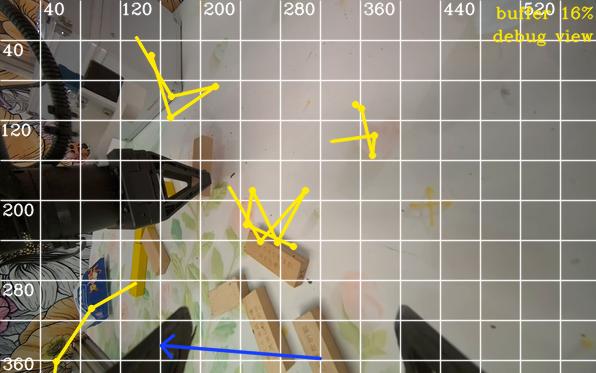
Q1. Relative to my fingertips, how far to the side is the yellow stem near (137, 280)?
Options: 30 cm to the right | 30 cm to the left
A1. 30 cm to the left

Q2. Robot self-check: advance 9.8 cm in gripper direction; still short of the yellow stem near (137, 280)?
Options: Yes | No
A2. Yes

